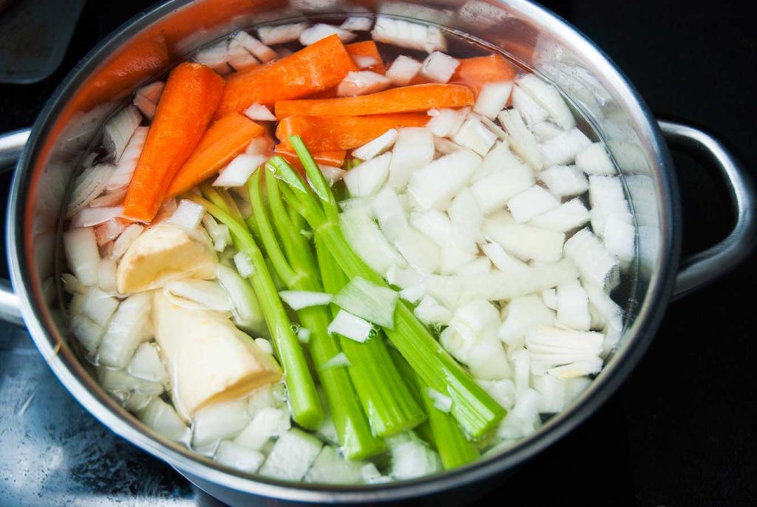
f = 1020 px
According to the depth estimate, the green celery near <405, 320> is 14.7 in from the camera.
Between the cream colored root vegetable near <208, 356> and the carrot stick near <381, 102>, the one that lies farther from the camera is the carrot stick.
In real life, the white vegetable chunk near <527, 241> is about 1.3 in long.
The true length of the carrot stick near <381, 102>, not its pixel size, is 3.3 in.
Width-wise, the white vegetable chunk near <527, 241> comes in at 0.5 in.
